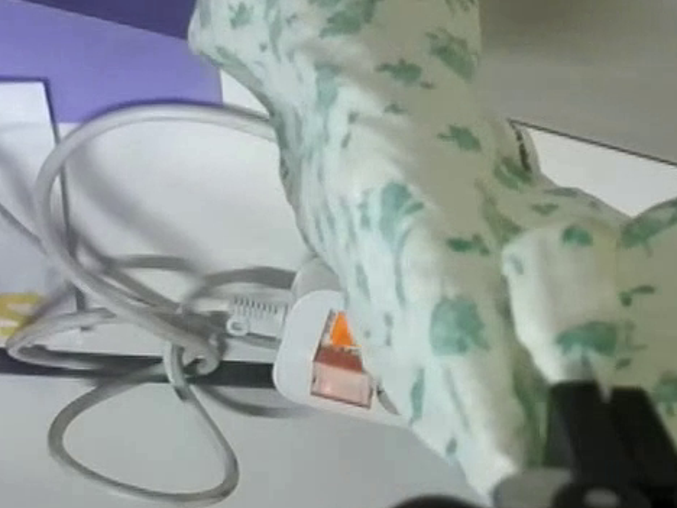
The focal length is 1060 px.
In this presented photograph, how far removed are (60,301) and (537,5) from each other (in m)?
0.30

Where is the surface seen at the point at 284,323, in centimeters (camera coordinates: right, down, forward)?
(-2.7, 3.6, 54.3)

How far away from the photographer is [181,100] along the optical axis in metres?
0.55

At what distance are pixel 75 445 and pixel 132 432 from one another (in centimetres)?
3.9

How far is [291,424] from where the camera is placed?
658 millimetres

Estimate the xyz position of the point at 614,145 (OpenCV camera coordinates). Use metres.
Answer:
(0.143, -0.056, 0.548)

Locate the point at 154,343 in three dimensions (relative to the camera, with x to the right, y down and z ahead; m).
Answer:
(-0.106, 0.053, 0.623)

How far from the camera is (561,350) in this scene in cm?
17.2

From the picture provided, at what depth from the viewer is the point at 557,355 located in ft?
0.56

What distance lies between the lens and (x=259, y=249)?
0.59 meters

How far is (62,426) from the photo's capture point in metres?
0.67

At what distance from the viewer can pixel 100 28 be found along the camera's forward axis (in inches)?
20.84

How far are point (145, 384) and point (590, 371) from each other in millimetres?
505

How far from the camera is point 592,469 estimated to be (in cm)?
13.5

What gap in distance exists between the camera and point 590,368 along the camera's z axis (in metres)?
0.17
